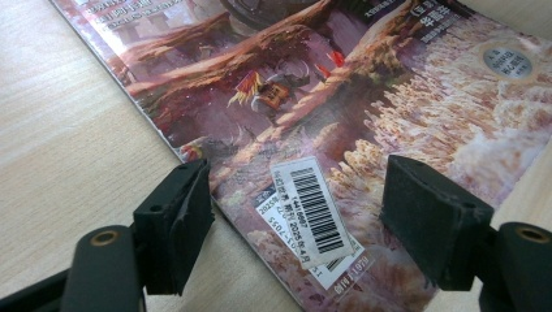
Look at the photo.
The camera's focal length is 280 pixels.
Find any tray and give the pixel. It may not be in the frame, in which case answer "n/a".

n/a

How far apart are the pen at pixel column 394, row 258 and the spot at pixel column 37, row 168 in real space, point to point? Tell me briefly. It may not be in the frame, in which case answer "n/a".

n/a

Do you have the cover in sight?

yes

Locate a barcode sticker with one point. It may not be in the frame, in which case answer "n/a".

column 313, row 212

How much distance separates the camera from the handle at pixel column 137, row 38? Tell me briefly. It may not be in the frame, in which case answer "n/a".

n/a

